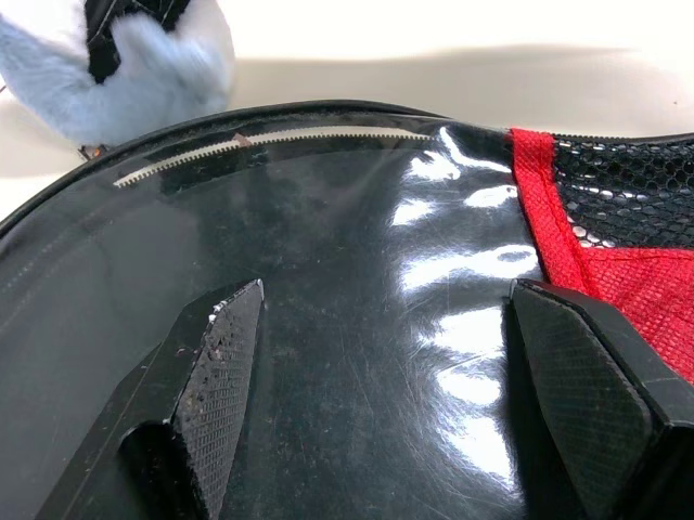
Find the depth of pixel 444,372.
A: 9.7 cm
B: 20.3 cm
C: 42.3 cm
A

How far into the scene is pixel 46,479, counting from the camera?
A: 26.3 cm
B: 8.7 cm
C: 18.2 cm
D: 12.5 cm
B

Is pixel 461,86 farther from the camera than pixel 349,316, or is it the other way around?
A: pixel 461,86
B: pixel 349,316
A

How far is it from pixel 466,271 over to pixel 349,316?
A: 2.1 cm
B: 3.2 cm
B

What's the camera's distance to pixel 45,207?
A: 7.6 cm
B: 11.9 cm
B

